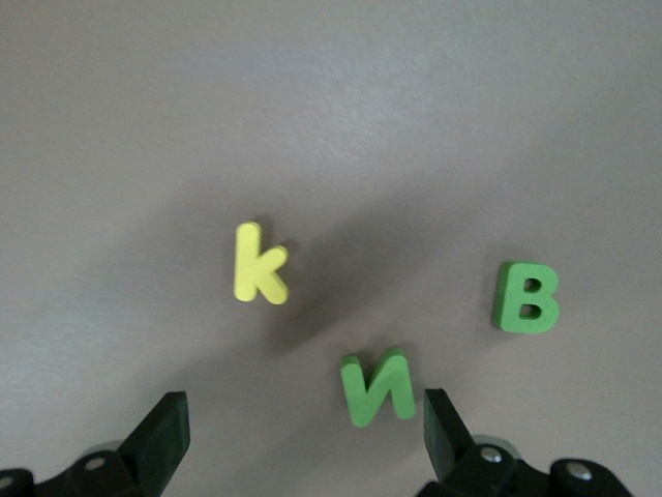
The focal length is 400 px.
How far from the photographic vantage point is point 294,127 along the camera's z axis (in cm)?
16.6

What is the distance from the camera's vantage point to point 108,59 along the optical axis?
16.1 centimetres

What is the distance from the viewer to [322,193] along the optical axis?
17.0 cm

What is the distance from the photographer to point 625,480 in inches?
7.67

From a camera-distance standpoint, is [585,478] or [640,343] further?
[640,343]

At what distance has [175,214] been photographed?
0.172 meters

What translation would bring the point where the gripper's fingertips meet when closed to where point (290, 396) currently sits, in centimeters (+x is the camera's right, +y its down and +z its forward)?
(-0.9, 0.8, 2.3)

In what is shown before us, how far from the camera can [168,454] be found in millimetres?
129

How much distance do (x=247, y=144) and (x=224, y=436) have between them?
136mm

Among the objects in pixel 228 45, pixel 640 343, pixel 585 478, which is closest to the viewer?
pixel 585 478

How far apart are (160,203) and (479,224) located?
13.7cm

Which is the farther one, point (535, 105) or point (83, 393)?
point (83, 393)

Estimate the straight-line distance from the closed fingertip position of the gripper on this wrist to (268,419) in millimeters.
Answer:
37

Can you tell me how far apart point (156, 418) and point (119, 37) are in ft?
0.479

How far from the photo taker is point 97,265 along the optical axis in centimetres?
17.5

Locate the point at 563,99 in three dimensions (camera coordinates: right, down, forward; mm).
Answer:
(95, -62, 164)

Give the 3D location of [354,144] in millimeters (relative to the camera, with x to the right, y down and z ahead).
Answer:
(9, -44, 167)

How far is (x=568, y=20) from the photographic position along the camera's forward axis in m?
0.159

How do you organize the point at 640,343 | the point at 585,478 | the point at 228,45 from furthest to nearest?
the point at 640,343 → the point at 228,45 → the point at 585,478

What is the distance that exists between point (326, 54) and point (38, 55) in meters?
0.116

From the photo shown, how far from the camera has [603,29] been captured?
16.0 cm

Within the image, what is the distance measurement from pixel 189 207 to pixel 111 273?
0.047m

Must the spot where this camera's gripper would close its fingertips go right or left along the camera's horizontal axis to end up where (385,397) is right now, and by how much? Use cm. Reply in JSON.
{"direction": "right", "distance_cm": 3.5}

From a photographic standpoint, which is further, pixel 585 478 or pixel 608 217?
pixel 608 217

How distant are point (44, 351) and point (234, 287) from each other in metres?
0.094

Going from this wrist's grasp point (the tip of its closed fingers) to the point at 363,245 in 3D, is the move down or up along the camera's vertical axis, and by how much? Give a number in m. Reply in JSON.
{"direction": "up", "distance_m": 0.062}

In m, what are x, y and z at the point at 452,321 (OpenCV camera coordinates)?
(0.054, 0.032, 0.181)
